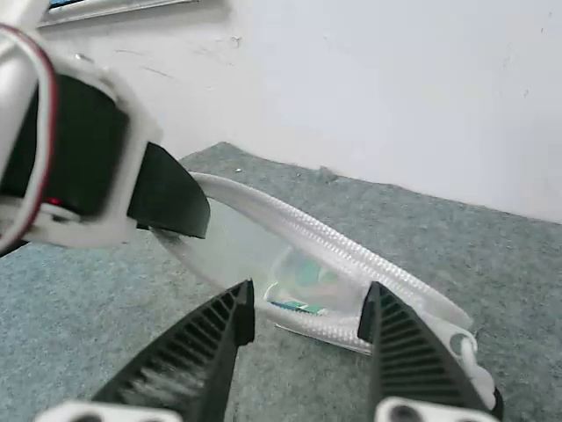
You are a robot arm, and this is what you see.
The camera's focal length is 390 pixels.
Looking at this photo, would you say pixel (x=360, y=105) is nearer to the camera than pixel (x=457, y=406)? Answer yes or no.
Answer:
no
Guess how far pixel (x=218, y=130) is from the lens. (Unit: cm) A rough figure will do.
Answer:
approximately 73 centimeters
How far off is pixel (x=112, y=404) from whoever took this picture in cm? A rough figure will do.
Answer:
approximately 8 centimeters
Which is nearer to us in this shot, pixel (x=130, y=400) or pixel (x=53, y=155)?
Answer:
pixel (x=130, y=400)
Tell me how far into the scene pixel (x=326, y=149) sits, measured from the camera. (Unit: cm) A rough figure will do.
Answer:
approximately 58 centimeters
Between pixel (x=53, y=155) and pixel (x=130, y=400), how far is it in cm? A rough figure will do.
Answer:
approximately 8 centimeters
